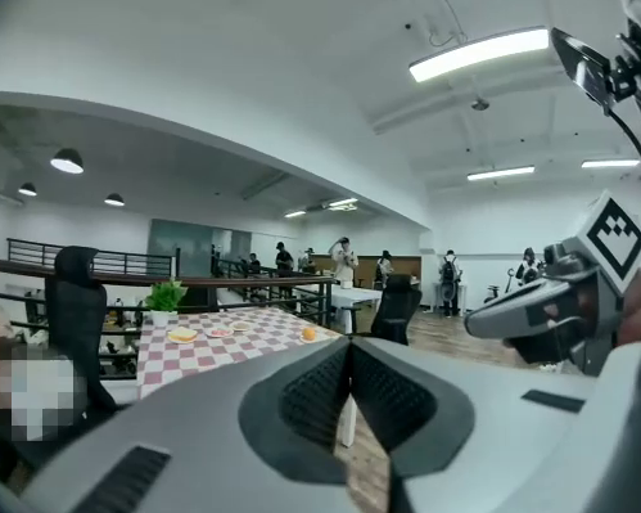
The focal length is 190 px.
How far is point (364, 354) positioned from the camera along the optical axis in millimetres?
92

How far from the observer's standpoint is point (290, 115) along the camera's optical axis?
1839 millimetres

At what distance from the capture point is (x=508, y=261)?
332.0cm

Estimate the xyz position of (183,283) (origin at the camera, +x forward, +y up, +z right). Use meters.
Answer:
(1.345, -0.215, -1.049)

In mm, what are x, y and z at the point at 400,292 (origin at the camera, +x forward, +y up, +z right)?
(1948, -397, 843)

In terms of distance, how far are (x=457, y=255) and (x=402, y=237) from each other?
1.621m

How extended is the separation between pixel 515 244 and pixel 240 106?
566.0 cm

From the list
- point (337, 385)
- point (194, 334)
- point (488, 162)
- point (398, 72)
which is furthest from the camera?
point (488, 162)

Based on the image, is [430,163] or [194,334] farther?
[430,163]

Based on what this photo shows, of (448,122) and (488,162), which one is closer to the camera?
(448,122)

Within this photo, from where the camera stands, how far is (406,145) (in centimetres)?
315.8

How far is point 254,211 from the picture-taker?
5.901 metres

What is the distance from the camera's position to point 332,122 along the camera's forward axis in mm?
2245

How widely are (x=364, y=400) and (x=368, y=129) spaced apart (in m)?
3.515

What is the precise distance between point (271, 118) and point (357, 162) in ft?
4.557

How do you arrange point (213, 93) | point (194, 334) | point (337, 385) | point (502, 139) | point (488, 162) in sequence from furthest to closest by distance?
point (488, 162) > point (502, 139) > point (213, 93) > point (194, 334) > point (337, 385)

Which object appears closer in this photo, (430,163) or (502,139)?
(502,139)

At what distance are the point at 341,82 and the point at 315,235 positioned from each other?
4.480 metres

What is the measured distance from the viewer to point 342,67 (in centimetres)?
182.6

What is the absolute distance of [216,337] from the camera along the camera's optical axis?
3.143 ft

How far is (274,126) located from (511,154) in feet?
14.619

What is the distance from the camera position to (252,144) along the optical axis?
159.8 cm

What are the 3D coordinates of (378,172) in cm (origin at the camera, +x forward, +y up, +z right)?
(294.5, 139.6, 94.6)
